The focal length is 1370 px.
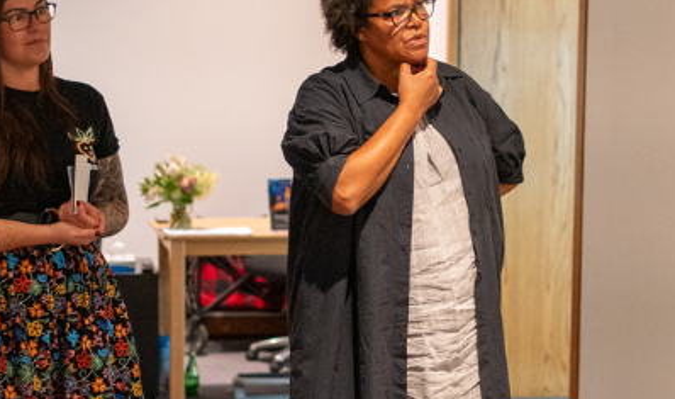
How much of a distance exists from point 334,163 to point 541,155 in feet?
11.1

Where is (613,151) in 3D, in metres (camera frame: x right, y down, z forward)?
(0.85, -0.15, 4.16)

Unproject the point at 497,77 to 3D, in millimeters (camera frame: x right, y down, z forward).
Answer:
(677, -514, 5753)

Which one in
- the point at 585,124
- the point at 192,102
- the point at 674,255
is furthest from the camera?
the point at 192,102

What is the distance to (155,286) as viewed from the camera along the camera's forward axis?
19.1 ft

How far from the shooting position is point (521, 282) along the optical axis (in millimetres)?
5849

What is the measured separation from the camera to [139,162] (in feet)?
25.0

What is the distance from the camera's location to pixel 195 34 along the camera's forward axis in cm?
759

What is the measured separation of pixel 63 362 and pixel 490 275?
2.87ft

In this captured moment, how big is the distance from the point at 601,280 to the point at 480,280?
1.67 metres

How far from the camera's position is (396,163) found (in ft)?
8.59

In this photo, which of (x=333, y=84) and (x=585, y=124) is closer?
(x=333, y=84)

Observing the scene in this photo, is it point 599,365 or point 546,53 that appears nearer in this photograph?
point 599,365

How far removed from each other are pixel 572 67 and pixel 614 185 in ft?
5.82

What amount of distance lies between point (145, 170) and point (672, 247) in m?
4.39

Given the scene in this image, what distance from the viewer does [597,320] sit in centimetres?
427

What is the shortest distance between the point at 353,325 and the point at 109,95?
17.0ft

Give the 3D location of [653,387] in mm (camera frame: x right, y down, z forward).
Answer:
(897, 534, 3819)

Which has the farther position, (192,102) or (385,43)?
(192,102)

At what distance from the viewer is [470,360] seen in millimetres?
2663

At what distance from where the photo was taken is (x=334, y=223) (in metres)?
2.66

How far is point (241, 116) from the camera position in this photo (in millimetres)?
7667

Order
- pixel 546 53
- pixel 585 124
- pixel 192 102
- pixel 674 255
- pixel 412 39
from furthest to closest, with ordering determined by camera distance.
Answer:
pixel 192 102 → pixel 546 53 → pixel 585 124 → pixel 674 255 → pixel 412 39
